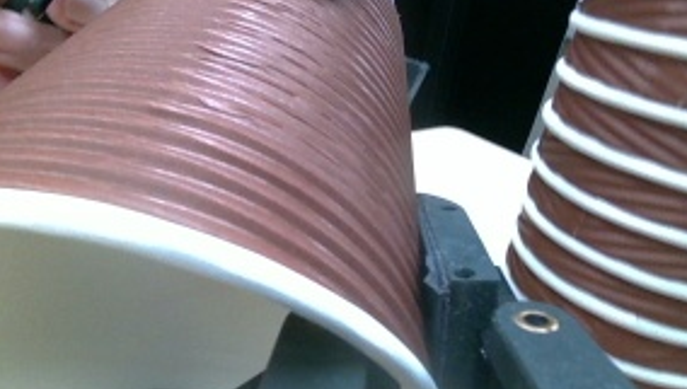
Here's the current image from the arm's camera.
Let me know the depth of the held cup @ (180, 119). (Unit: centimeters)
6.8 cm
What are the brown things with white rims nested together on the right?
A stack of paper cups
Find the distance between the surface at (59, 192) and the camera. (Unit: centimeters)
5.7 cm
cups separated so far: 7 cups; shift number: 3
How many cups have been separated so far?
7 cups
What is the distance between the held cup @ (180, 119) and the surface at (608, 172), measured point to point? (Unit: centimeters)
11.7 cm
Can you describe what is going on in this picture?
A black gripper is at the rim of a brown ribbed paper cup with a white inside, which is tipped so its opening faces the camera. To the right is a stack of similar cups with white rims, and part of a hand shows at the top left. The background is mostly dark, with a white surface behind the gripper.
